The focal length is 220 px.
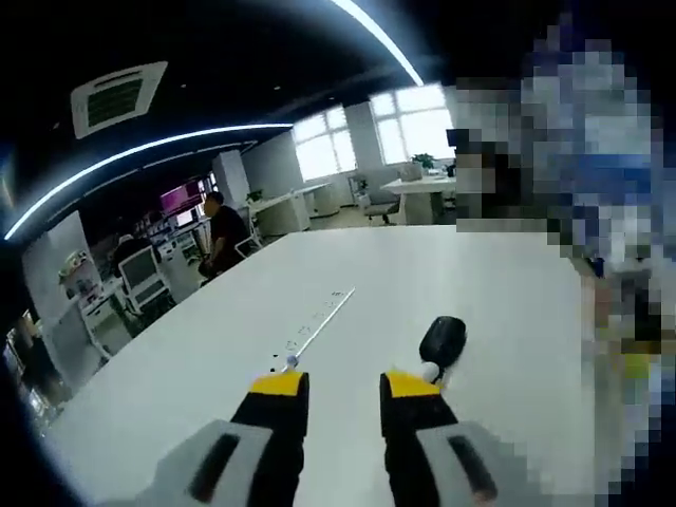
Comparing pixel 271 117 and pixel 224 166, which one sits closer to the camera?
pixel 271 117

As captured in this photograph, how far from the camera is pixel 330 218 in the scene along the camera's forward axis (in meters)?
4.715

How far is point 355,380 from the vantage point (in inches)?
11.17

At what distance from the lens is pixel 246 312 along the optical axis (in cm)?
51.9

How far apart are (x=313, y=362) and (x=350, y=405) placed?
0.104m

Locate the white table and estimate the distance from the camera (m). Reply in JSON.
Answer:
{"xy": [507, 285], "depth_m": 0.370}

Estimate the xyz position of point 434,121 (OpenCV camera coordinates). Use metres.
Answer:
(1.781, -2.830, 3.384)

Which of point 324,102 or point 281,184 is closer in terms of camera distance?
point 324,102

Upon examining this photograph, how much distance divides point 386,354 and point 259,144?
6.580 metres

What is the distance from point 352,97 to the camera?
3.754 m

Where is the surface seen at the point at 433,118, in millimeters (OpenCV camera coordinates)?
(1759, -2890, 3357)

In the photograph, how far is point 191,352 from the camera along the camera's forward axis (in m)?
0.399

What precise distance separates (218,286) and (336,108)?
494.5cm

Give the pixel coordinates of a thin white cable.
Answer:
(322, 325)

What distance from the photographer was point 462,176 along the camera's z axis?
1.875 metres

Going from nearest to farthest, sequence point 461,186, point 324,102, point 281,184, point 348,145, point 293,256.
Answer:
point 293,256 < point 461,186 < point 324,102 < point 348,145 < point 281,184

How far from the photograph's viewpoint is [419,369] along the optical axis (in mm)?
228

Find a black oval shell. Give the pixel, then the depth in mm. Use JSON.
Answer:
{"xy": [443, 340], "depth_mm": 275}

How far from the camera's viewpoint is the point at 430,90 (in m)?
3.061

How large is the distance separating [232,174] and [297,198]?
9.112ft
